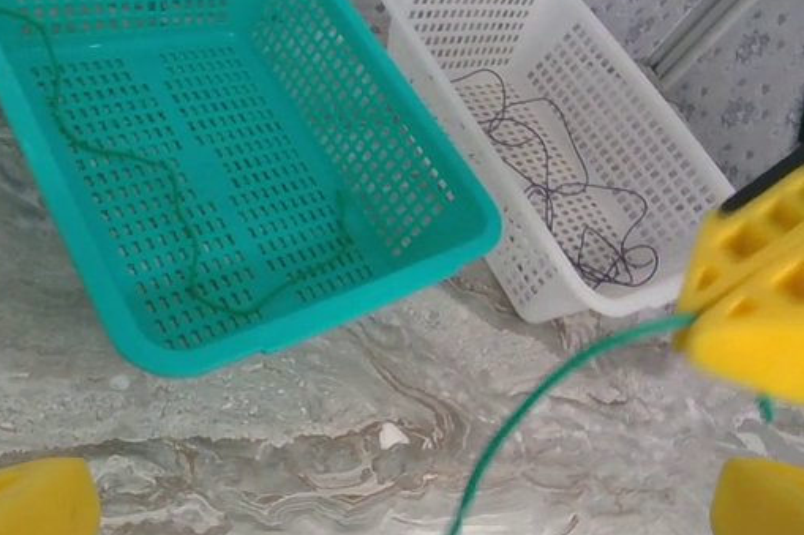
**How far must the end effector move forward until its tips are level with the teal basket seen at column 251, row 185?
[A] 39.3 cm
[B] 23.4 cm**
[A]

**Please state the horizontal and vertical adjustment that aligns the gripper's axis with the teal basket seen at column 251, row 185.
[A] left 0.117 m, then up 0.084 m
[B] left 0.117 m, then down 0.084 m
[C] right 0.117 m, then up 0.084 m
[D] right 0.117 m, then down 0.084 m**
[B]

